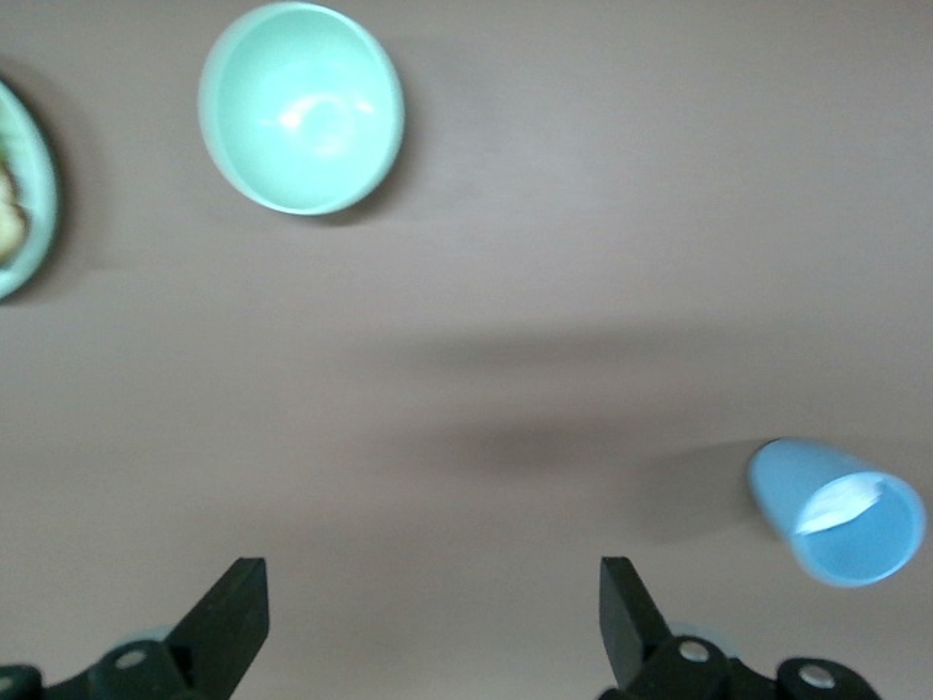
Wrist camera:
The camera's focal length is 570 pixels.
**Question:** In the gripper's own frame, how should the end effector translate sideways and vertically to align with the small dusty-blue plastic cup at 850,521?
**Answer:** Right by 29.5 cm; down by 8.4 cm.

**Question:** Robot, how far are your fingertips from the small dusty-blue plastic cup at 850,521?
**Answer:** 39.7 cm.

